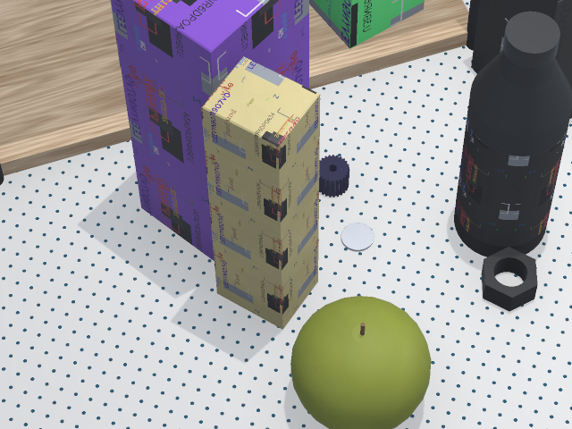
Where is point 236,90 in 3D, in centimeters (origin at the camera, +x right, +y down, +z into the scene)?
(-2.6, -6.6, 89.1)

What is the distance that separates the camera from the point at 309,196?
954 mm

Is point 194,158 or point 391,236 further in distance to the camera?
point 391,236

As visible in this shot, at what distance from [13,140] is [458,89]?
0.981 feet

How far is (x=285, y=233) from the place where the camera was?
3.107 feet

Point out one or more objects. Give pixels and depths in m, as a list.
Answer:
- bottle [514, 140]: 0.952 m
- box [264, 189]: 0.913 m

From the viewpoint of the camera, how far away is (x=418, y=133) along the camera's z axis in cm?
111.2

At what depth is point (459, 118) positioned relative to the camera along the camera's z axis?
1.12 m

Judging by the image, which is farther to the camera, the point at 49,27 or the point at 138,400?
the point at 49,27

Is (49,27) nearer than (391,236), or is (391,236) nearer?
(391,236)

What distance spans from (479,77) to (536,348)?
0.18 meters

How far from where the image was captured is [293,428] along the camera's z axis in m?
0.99

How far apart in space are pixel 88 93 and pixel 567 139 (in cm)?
31.9

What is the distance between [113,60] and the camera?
1.13 meters

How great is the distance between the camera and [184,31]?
88.1cm

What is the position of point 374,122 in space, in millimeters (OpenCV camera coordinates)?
(59, -61, 1117)

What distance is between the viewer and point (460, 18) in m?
1.15

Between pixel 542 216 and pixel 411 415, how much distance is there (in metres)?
0.15
